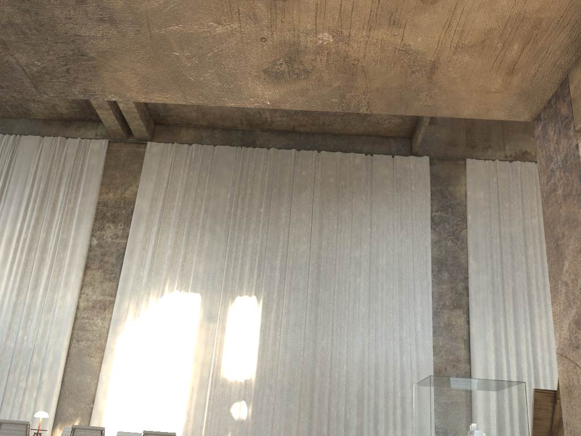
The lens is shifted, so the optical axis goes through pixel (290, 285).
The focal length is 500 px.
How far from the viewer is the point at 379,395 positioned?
11.4 metres

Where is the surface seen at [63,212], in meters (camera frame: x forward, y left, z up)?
(13.03, 5.94, 1.90)

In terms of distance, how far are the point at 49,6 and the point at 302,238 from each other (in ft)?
30.5

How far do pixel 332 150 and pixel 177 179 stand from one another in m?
4.26

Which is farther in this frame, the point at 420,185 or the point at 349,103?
the point at 420,185

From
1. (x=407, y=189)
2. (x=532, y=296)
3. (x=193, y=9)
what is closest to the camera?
(x=193, y=9)

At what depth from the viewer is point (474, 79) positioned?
159 inches

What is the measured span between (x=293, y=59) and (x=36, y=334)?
415 inches

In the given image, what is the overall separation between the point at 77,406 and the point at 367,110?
397 inches

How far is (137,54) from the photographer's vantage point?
4.05m

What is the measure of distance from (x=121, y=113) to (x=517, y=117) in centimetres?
1149

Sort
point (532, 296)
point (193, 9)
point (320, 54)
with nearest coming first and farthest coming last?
point (193, 9) → point (320, 54) → point (532, 296)

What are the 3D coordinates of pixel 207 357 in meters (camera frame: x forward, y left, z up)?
(11.76, 1.95, -1.69)

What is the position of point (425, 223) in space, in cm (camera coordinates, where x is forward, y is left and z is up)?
(1278, -345, 158)

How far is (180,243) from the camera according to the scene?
1273 centimetres

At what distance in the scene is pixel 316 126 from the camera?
44.7 feet

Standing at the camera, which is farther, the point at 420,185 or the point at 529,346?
the point at 420,185

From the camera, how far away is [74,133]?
14.0 metres

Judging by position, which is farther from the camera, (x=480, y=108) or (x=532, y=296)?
(x=532, y=296)

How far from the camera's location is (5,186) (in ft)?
43.8

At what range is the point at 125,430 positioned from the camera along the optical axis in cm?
1122

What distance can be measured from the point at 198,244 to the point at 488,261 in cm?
727

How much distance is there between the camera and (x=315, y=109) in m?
4.53
